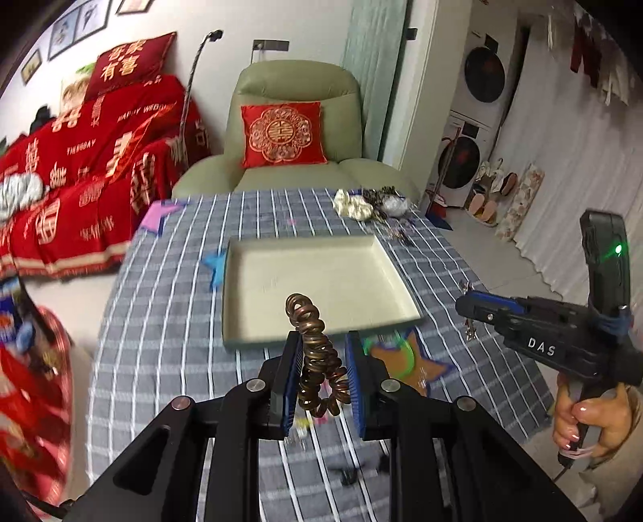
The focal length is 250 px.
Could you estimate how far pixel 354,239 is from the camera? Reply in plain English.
Roughly 48.6 centimeters.
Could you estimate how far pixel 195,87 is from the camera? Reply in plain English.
Roughly 117.1 centimeters.
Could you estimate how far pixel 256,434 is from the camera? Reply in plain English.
Roughly 6.3 centimeters.
